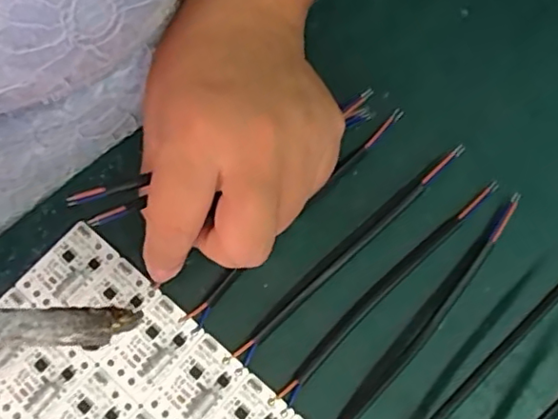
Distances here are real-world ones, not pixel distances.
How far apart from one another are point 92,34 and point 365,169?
0.14m

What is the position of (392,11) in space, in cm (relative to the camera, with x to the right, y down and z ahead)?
(6.0, -10.4, 31.4)

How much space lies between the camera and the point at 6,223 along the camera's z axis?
27.3cm

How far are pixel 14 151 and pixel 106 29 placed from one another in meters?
0.08

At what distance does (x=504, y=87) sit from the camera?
306mm

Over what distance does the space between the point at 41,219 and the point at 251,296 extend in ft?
0.34

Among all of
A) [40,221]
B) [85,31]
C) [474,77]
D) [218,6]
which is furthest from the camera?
[474,77]

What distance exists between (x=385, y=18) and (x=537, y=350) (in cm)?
17.9

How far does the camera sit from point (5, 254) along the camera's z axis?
10.56 inches

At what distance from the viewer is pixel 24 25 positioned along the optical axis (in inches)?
7.37

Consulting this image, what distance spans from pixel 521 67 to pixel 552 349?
0.469 feet

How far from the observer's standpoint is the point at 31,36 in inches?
7.50

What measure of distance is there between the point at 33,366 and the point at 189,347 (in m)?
0.07

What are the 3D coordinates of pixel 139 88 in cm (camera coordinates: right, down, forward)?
(-6.3, -5.5, 27.2)

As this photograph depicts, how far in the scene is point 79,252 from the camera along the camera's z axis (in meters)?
0.27

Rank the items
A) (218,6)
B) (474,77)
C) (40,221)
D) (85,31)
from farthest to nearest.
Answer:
(474,77), (40,221), (218,6), (85,31)

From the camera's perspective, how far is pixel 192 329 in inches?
10.23

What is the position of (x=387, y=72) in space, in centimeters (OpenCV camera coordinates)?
(5.5, -6.9, 30.3)

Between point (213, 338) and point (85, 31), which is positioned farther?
point (213, 338)

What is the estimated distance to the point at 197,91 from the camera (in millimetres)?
217

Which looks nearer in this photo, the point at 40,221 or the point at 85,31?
the point at 85,31

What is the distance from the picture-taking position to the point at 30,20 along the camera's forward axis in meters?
0.19

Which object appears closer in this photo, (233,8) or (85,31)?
(85,31)
